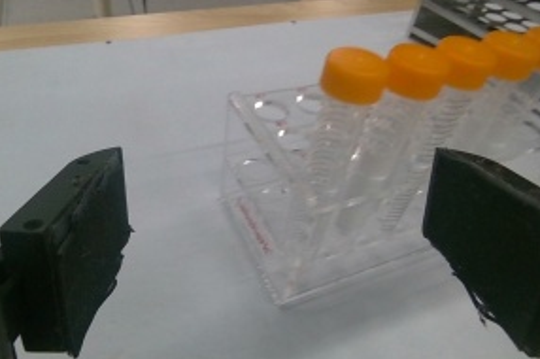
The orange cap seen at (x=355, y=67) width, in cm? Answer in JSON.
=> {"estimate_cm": 1.9}
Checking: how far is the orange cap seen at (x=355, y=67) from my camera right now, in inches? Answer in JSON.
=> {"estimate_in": 5.1}
